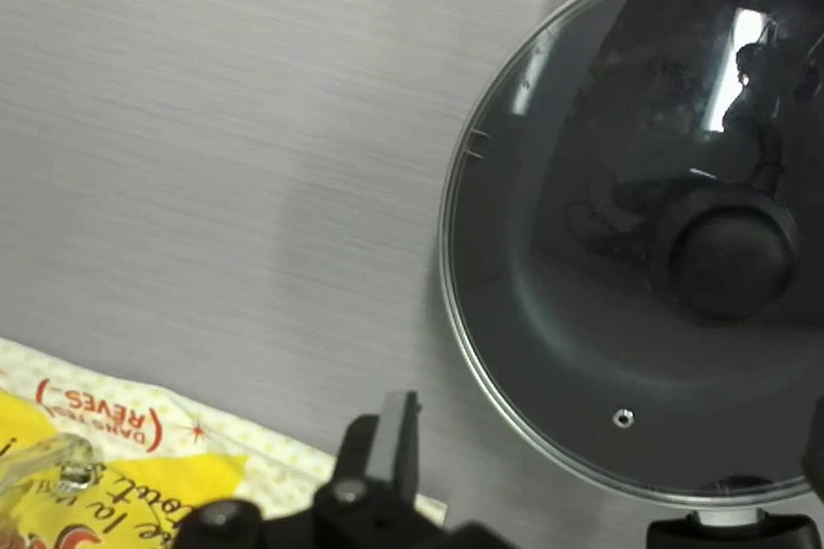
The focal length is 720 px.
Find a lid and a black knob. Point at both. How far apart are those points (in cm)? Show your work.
Lid: at (736, 218), depth ≈ 26.8 cm
Black knob: at (732, 257), depth ≈ 26.7 cm
Difference in the image plane ≈ 1.5 cm
Depth difference = 26.8 - 26.7 = 0.1 cm
Distance = √(difference in the image plane² + depth difference²) = √(1.5² + 0.1²) = 1.5 cm
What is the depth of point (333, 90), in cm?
44.2
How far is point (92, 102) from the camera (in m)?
0.473
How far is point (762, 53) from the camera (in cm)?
31.2
